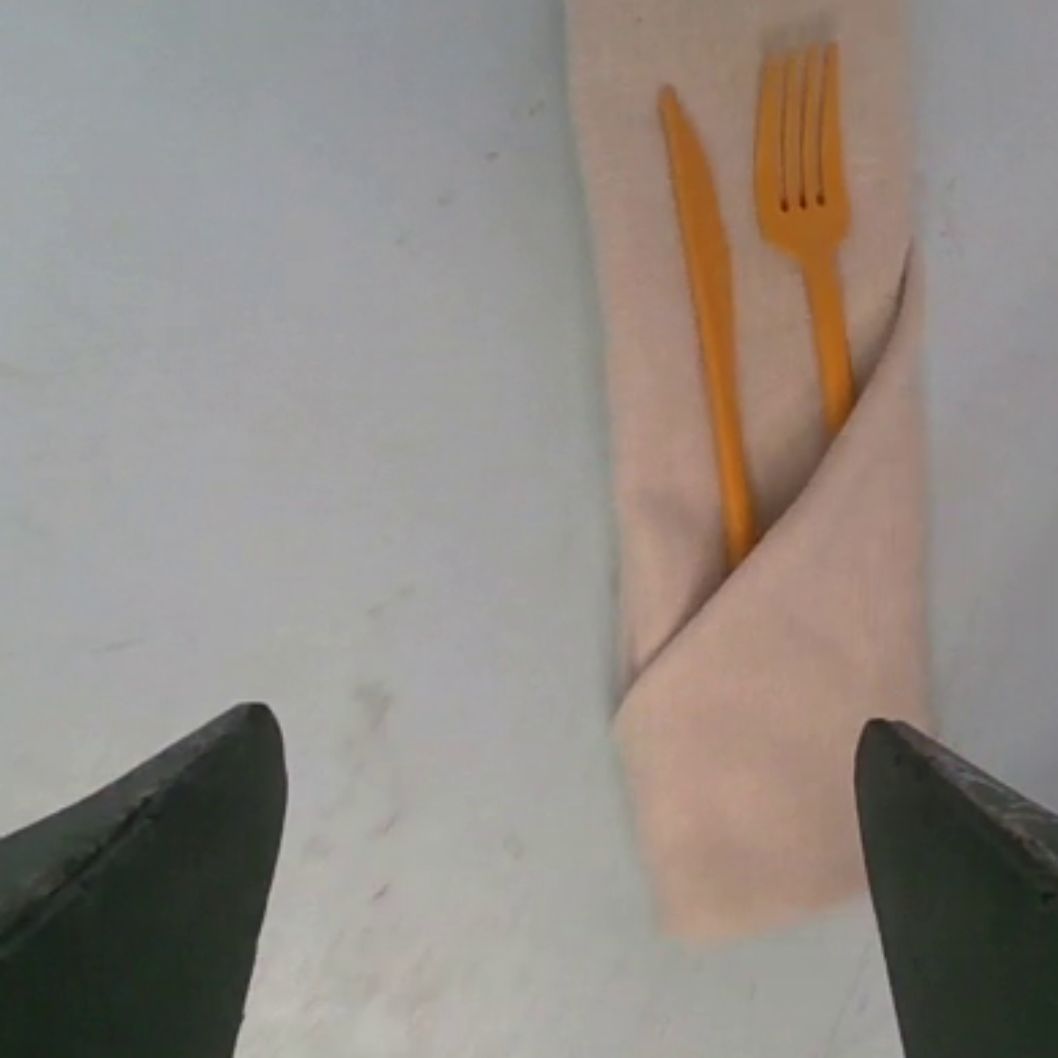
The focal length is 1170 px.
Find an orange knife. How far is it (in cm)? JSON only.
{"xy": [692, 172], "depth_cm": 27.6}
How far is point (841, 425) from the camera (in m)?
0.295
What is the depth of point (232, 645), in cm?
28.6
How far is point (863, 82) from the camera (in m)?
0.283
